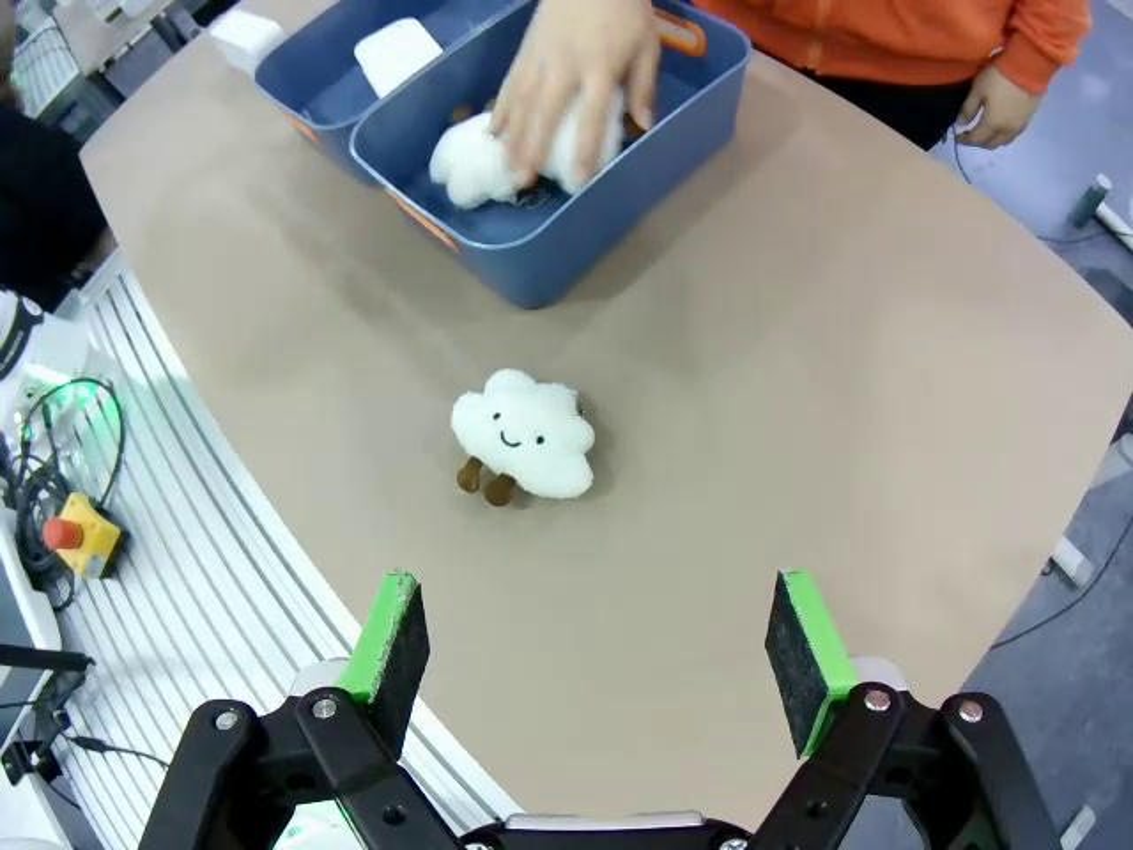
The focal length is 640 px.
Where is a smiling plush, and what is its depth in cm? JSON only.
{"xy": [521, 429], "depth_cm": 40.3}
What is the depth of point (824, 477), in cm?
40.2
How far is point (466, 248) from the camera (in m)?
0.403
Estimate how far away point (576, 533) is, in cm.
41.7
